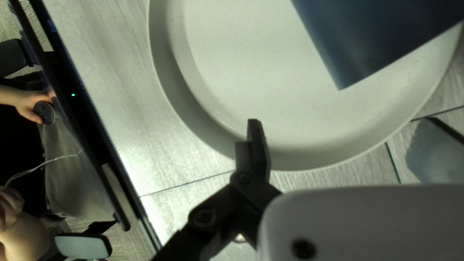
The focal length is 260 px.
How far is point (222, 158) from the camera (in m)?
0.29
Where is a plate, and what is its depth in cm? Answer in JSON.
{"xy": [242, 72], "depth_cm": 25.8}
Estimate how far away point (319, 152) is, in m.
0.24
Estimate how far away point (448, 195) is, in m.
0.08
